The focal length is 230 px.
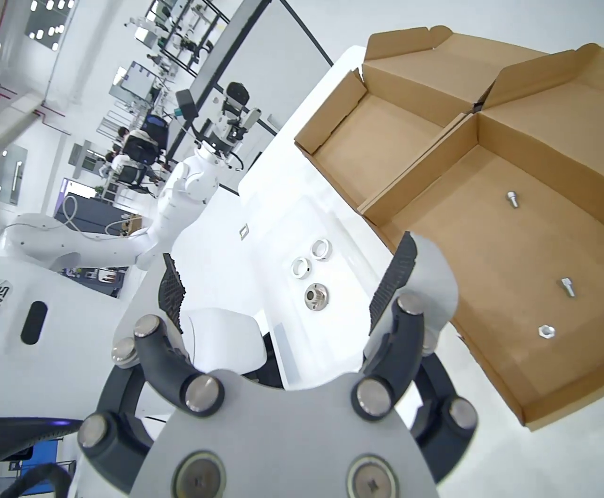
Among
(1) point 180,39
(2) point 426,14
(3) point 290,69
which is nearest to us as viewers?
(3) point 290,69

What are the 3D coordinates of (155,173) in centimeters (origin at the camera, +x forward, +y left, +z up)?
(397.3, 232.8, 121.6)

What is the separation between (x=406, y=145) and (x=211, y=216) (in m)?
2.751

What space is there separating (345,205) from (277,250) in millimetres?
188

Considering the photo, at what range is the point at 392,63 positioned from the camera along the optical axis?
456 millimetres

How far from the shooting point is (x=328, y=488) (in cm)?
4.2

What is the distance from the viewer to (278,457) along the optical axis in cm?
4.7

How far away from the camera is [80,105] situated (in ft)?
15.730

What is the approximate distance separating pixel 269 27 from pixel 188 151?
56.4cm

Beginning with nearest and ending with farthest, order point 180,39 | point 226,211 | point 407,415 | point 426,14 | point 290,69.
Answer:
point 407,415
point 290,69
point 426,14
point 226,211
point 180,39

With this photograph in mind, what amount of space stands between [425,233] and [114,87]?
6.352 metres

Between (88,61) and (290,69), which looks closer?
(290,69)

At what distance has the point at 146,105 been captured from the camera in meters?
4.401

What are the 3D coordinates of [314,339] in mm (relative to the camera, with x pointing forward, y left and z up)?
(443, -51, -192)

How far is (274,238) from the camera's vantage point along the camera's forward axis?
0.503m

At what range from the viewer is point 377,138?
1.574ft

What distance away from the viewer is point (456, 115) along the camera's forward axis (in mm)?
339

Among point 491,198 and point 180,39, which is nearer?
point 491,198

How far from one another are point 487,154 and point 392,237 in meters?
0.192

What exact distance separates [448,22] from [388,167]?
1.629m

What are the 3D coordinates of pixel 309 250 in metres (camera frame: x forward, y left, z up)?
(0.522, -0.048, -0.020)

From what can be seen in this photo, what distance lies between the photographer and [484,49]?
42.5 cm

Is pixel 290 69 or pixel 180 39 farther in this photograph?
pixel 180 39
